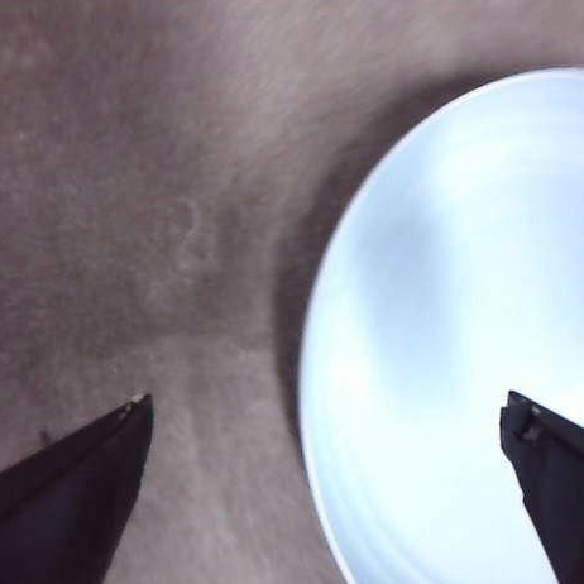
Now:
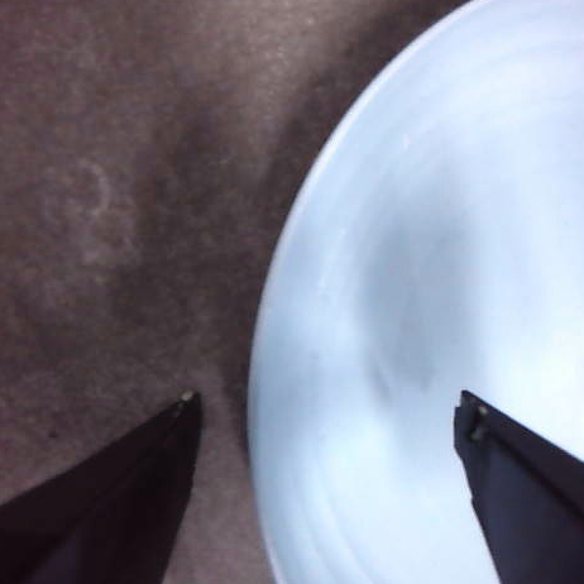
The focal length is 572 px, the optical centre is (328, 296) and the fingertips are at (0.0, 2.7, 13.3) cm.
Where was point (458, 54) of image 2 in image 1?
[449, 133]
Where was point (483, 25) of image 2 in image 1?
[469, 113]
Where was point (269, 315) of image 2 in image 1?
[312, 312]
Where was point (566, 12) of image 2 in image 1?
[530, 104]
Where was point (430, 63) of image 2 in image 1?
[430, 139]
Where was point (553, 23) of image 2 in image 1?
[520, 111]
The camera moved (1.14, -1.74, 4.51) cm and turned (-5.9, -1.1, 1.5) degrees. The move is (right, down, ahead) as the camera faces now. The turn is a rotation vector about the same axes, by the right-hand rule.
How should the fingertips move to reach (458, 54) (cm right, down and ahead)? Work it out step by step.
Same point in image 1: (449, 133)
Lens distortion: small
Without the rotation = (449, 133) rotated by (5.9, 1.1, -1.5) degrees = (460, 63)
Shift in y = 63 - 54 = 9 px, too small to triangulate
Depth ≈ 12.8 cm
Right of the camera = (x - centre x) · depth / focal length = (458 - 328) · 12.8 / 572 = 2.9 cm
Down from the camera = (y - centre y) · depth / focal length = (54 - 296) · 12.8 / 572 = -5.4 cm
Offset = (right, down, depth) - fingertips = (2.9, -5.4, 12.8) - (0.0, 2.7, 13.3) = (2.9, -8.1, -0.5) cm
Between the fingers? no
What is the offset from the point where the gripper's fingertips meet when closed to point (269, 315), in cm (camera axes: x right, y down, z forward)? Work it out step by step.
Same point in image 1: (312, 312)
Lens distortion: small
Without the rotation = (312, 312) rotated by (5.9, 1.1, -1.5) degrees = (323, 253)
Shift in y = 253 - 315 = -62 px
Pixels from centre = 253 - 296 = -43 px
Depth = (focal length · move down - pixels from centre · move ahead) / shift = (572 · (-1.74) - (-43) · 4.51) / (-62) = (-995.28 - (-193.93)) / (-62) = -801.35 / (-62) = 12.9 cm
Right of the camera = (x - centre x) · depth / focal length = (269 - 328) · 12.9 / 572 = -1.3 cm
Down from the camera = (y - centre y) · depth / focal length = (315 - 296) · 12.9 / 572 = 0.4 cm
Offset = (right, down, depth) - fingertips = (-1.3, 0.4, 12.9) - (0.0, 2.7, 13.3) = (-1.3, -2.3, -0.4) cm
Between the fingers? no
